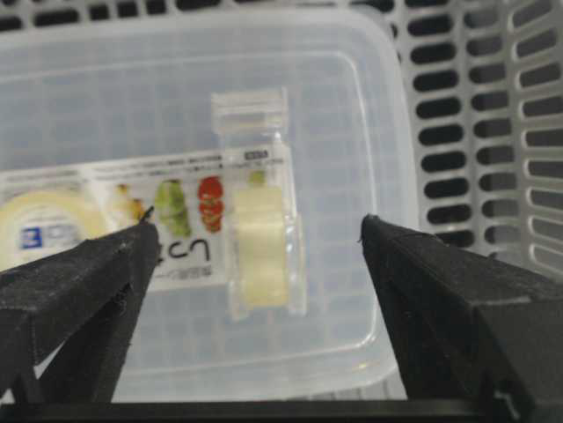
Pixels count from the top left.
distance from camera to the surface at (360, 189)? About 222 mm.
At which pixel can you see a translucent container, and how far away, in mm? (353, 107), 219 mm
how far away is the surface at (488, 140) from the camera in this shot About 301 mm.
